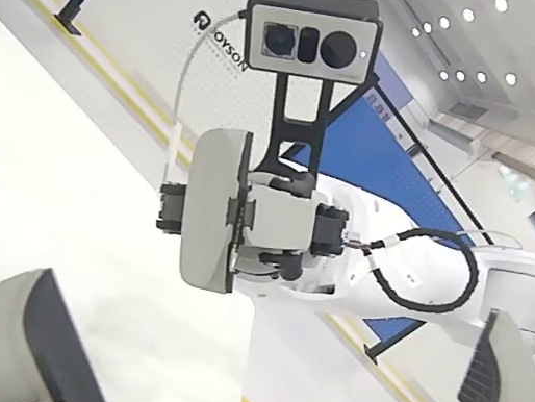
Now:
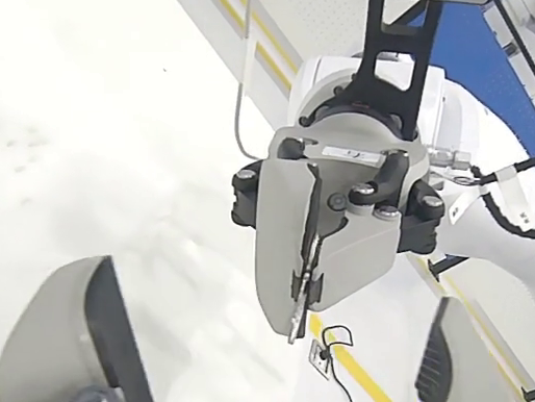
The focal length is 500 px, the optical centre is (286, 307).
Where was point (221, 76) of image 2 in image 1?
[144, 192]
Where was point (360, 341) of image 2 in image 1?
out of view
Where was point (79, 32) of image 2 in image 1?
[7, 165]
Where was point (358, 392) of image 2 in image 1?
out of view
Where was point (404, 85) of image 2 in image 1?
moved
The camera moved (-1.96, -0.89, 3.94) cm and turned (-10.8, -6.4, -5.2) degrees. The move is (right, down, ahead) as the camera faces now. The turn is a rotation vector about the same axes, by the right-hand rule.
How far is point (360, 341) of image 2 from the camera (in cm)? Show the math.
Match in image 1: out of view, so can't triangulate
Estimated depth ≈ 243.4 cm
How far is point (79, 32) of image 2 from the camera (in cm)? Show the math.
Match in image 1: (7, 165)
Lens distortion: too large to triangulate
Estimated depth ≈ 40.6 cm
